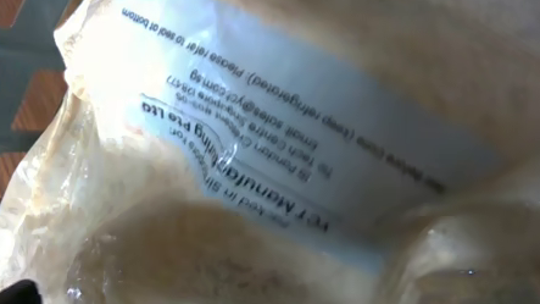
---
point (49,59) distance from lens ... 0.116 meters
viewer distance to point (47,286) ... 0.102 meters
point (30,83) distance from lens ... 0.119 meters
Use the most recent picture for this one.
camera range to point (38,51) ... 0.112 meters
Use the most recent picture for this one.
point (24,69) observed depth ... 0.112 meters
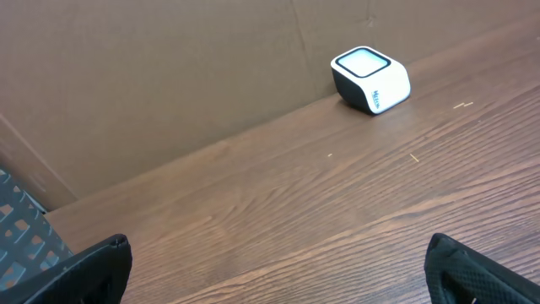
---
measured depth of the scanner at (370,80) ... 0.462 meters
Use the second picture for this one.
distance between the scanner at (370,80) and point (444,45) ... 0.293 meters
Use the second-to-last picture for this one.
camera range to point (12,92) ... 0.114 meters
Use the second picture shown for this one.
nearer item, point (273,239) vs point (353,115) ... point (273,239)
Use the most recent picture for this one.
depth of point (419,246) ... 0.084 meters
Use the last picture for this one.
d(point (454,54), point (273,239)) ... 0.548 meters
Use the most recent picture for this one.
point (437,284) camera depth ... 0.075 meters
